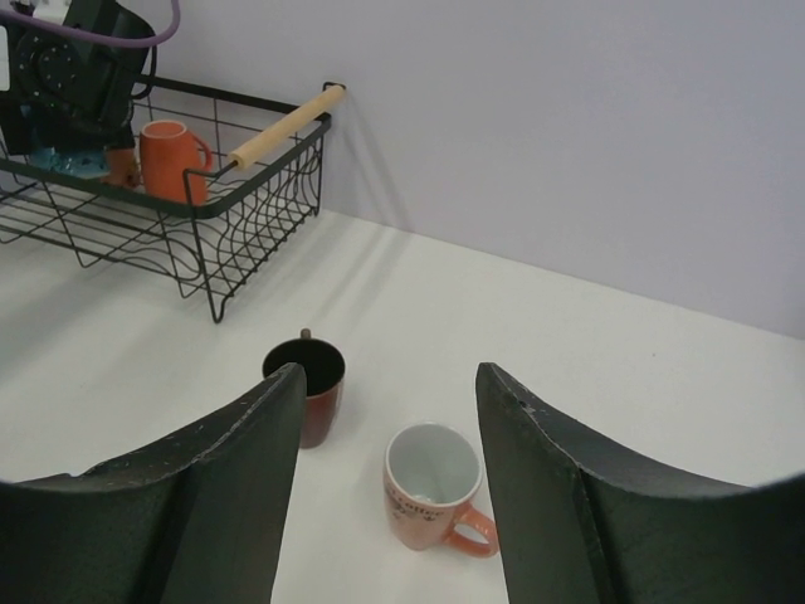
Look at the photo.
Input: If I wanted my jaws lined up with the dark cup, how far would I slide sideways (inches)? Round it.
Output: 3 to the left
Input: From the fingertips, how far forward (along the gripper axis) is the dark cup (inches)? Round it.
Output: 6
